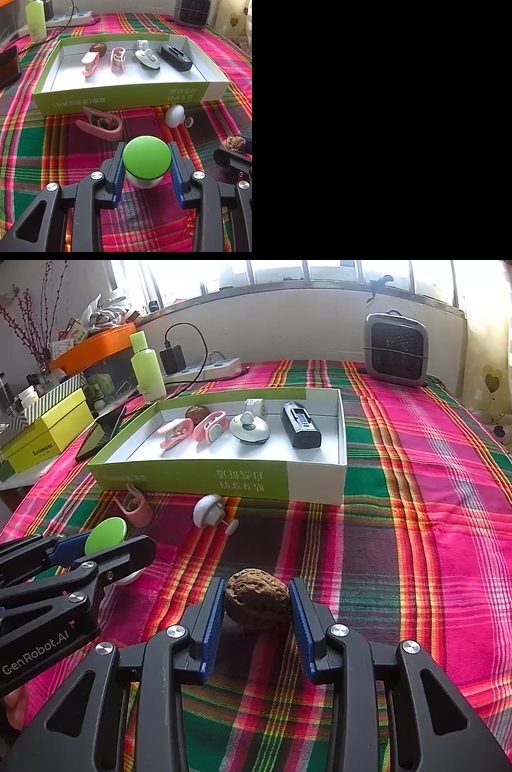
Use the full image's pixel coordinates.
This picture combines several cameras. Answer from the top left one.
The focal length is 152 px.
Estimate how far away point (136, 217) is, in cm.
9.9
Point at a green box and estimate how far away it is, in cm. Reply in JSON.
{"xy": [122, 98], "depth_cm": 15.8}
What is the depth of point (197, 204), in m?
0.064
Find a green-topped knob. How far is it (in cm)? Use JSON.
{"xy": [146, 158], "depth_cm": 9.6}
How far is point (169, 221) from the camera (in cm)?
9.8
